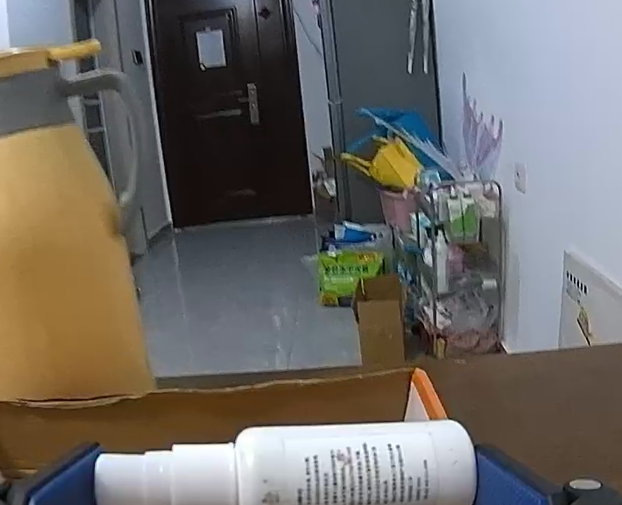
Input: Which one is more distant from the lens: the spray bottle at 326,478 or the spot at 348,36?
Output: spot at 348,36
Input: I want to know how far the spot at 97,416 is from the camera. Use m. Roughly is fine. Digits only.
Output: 0.4
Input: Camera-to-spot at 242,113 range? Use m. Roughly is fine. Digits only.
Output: 4.5
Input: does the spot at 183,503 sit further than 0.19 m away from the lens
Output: no
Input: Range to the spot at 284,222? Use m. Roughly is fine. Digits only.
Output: 4.7
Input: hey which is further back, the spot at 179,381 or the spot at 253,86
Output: spot at 253,86
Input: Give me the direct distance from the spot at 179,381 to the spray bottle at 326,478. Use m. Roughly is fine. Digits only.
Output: 0.4
